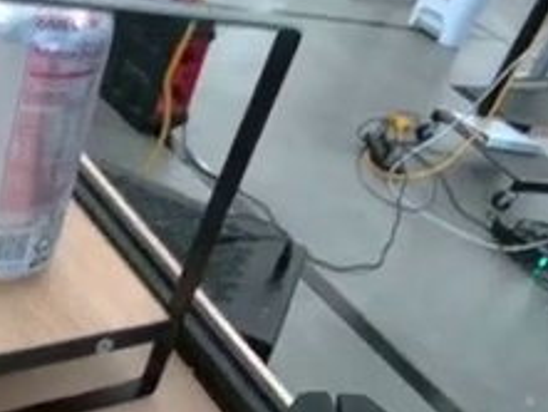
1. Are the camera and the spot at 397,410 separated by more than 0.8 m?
yep
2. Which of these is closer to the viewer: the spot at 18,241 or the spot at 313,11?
The spot at 18,241 sits closer.
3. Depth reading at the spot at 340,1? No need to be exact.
5.0 m.
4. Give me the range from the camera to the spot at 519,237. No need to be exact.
I'd estimate 3.0 m.
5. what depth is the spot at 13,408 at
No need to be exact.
The depth is 0.3 m.
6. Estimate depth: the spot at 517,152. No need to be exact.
3.4 m, roughly.
